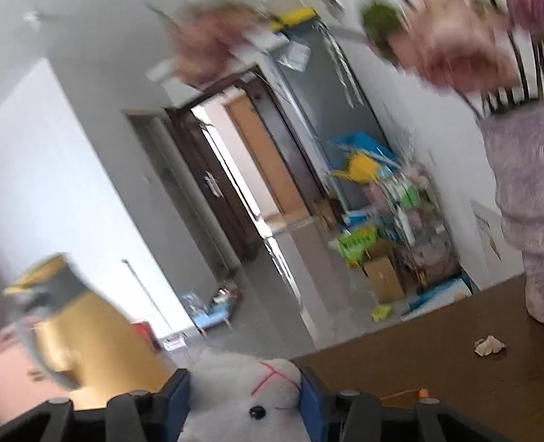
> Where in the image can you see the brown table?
x=490, y=403
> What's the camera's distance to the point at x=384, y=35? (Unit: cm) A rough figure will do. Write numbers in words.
Twenty-five centimetres.
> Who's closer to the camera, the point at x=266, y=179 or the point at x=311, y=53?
The point at x=311, y=53.
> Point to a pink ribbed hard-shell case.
Not in frame.
